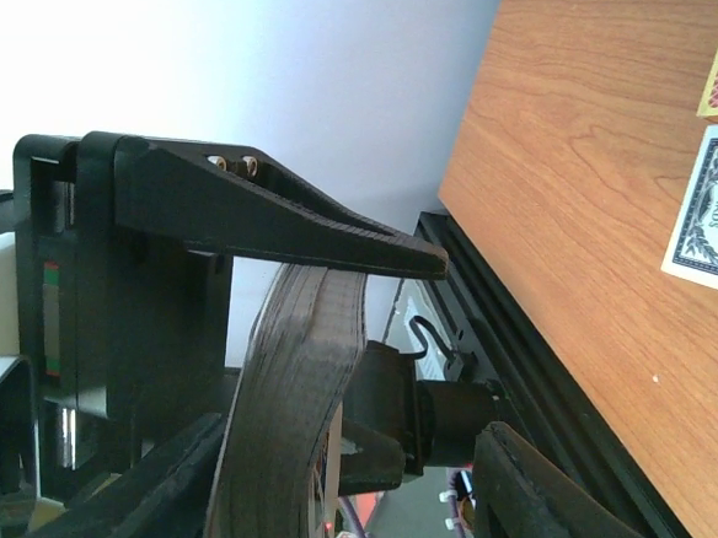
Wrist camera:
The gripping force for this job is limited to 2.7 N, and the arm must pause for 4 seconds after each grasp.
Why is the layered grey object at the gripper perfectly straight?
It is not straight; it is curved.
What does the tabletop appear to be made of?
Wood or wood-effect laminate
From this vantage point, how far off is the bent deck @ (287,410)? [inches] Roughly is fine. Answer in JSON.
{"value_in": 3}
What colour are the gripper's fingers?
The gripper's fingers are black.
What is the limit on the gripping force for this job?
The gripping force is limited to 2.7 N.
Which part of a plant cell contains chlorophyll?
The chloroplast
